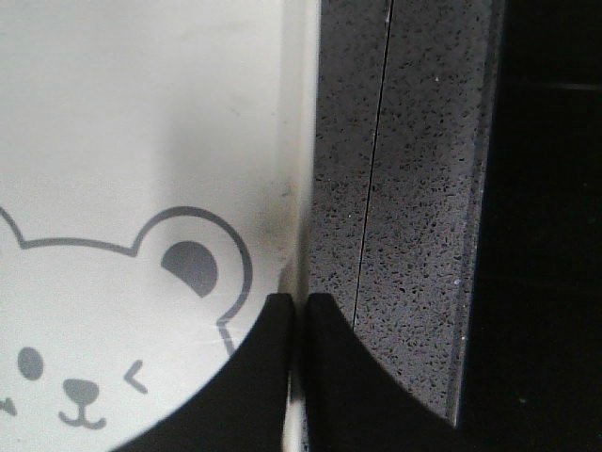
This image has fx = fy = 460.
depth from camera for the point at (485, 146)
Approx. 25.7 cm.
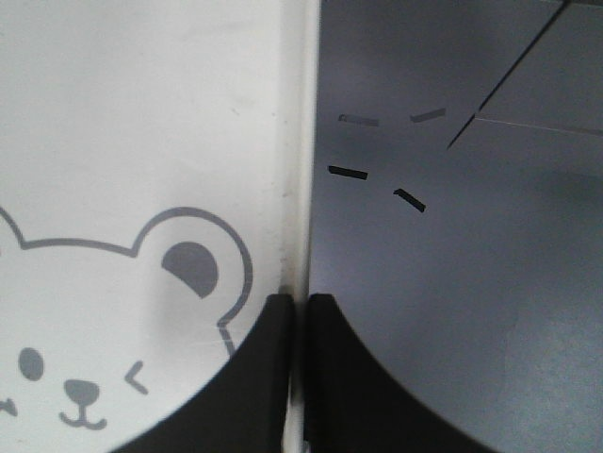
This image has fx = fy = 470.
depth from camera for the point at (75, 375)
Approx. 14.8 cm.
